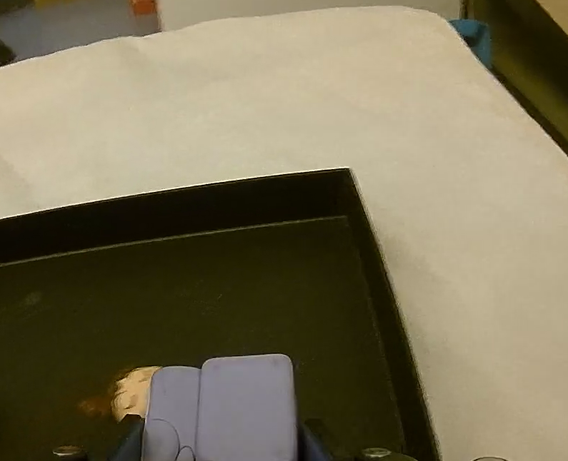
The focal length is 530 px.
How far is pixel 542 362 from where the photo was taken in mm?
234

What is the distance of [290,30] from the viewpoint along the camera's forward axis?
55.4cm

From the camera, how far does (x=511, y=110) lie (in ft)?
1.328

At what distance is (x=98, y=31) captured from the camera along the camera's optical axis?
192.7 centimetres

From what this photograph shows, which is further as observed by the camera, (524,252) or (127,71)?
(127,71)

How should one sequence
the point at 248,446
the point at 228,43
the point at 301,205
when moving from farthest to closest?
1. the point at 228,43
2. the point at 301,205
3. the point at 248,446

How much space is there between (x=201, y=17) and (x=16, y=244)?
1.348m

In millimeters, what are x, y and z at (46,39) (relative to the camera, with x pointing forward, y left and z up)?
(1948, 947, 819)

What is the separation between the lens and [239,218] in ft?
0.995

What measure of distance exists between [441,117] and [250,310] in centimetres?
23.5

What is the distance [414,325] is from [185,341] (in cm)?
11.3

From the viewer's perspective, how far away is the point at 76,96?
0.483m

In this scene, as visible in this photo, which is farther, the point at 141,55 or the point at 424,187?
the point at 141,55

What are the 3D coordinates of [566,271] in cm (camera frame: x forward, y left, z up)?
(27.6, -16.3, -1.9)

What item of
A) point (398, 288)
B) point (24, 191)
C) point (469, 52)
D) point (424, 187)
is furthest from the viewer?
point (469, 52)

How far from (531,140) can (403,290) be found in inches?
7.51

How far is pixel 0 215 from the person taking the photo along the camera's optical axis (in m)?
0.351

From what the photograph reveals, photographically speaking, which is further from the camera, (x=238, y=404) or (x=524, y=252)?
(x=524, y=252)

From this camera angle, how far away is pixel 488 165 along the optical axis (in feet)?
1.148

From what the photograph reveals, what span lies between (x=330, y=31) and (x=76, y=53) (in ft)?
0.957

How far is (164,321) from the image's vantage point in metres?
0.262

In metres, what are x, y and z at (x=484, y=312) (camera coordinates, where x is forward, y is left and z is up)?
(0.259, -0.104, -0.039)

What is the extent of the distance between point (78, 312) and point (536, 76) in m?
0.488
